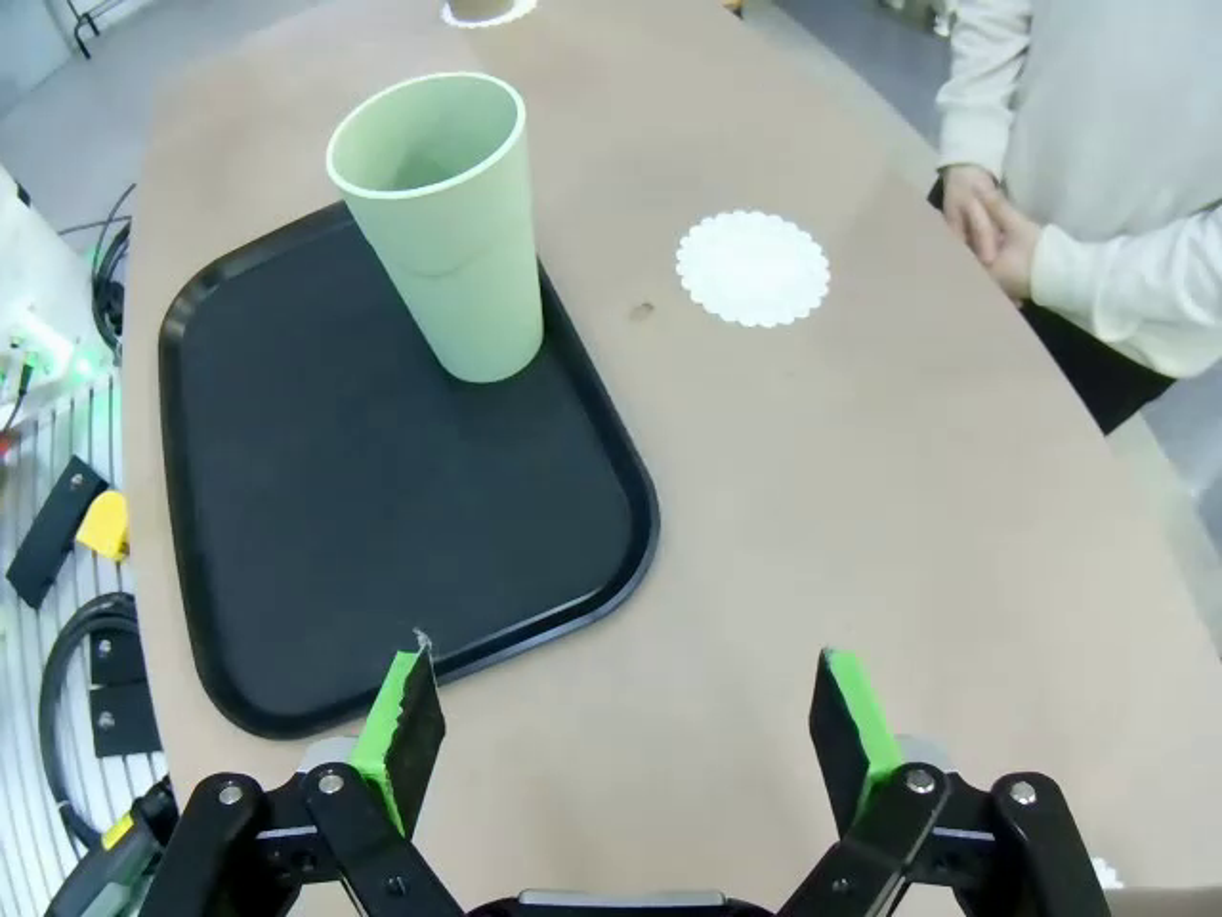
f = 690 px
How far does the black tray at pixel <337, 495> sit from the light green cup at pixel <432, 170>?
18.2 centimetres.
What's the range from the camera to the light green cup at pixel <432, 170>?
31.3 centimetres.
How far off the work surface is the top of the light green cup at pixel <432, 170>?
16.2 centimetres.
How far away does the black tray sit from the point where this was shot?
36.4 centimetres.
